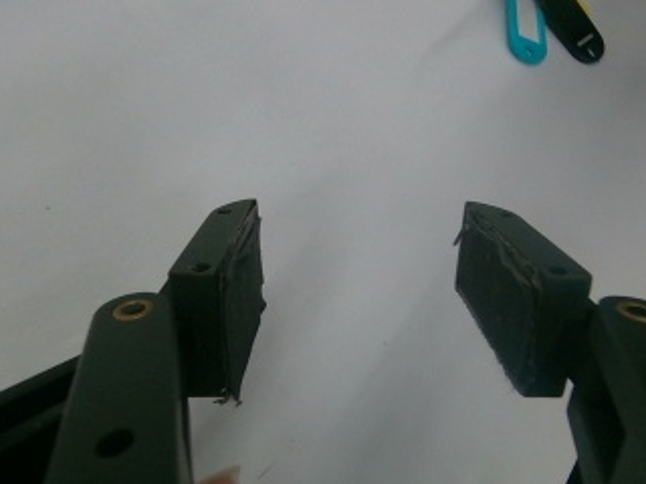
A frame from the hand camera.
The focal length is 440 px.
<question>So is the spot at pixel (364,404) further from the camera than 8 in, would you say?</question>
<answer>No.</answer>
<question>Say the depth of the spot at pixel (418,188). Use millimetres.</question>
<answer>173 mm.</answer>
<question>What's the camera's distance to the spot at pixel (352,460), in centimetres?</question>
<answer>13.7 cm.</answer>
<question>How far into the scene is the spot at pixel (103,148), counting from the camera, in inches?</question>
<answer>5.9 in.</answer>
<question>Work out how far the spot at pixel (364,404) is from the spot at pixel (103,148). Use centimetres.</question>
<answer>12.2 cm.</answer>
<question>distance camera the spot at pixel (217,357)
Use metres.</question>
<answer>0.078 m.</answer>
